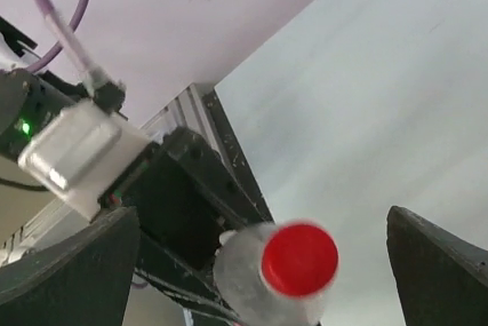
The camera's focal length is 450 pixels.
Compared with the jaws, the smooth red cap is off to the right.
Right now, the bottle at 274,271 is 42 millimetres from the gripper tips.
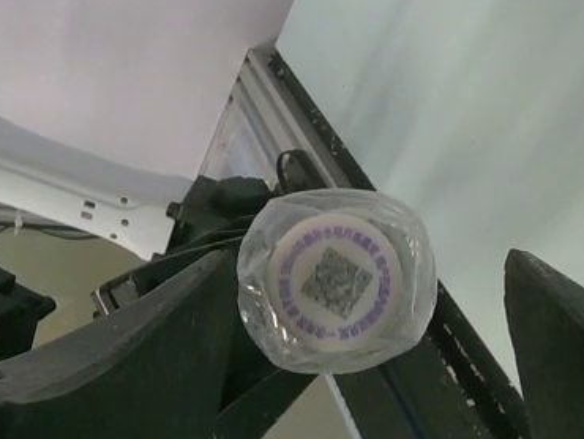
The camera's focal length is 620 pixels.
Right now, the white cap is 19 millimetres from the gripper tips.
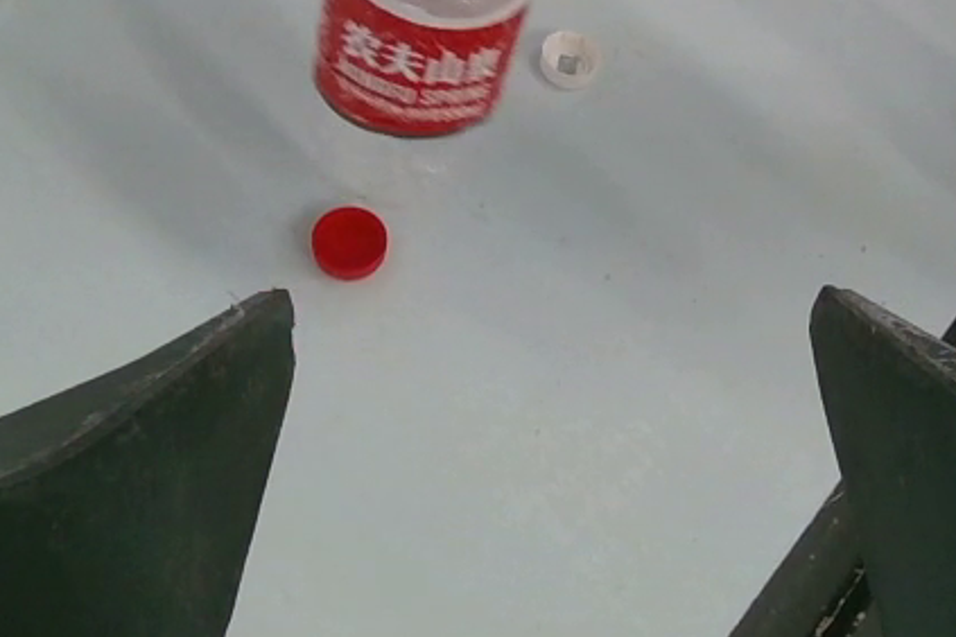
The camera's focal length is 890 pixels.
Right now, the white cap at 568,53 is 332 millimetres from the gripper tips.
